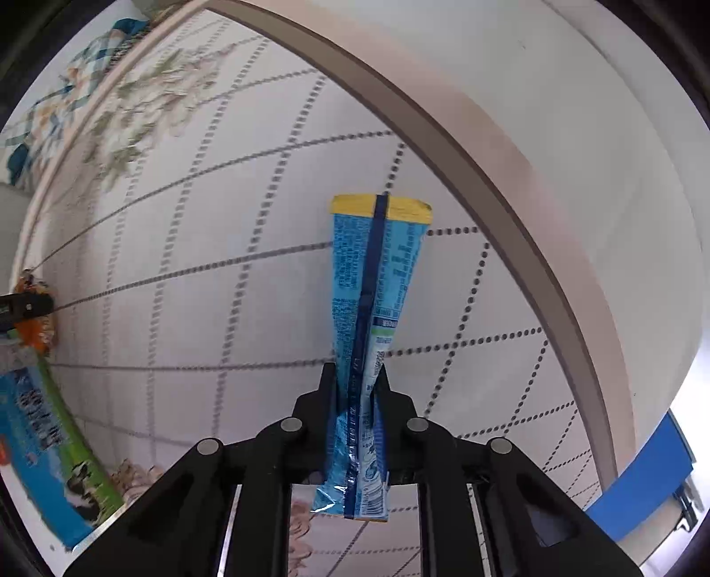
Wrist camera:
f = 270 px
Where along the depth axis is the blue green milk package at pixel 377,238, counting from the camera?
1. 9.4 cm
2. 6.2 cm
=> 1
